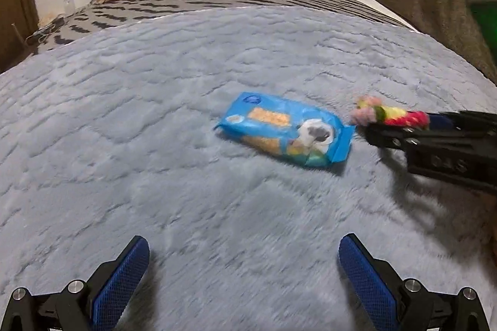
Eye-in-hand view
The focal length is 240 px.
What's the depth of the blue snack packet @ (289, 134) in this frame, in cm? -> About 15.6 centimeters.
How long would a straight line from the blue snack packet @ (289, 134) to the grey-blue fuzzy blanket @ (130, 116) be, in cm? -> About 14.0 centimeters.
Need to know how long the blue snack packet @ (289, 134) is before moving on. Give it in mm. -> About 94 millimeters.
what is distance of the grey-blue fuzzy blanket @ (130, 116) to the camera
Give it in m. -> About 0.190 meters.
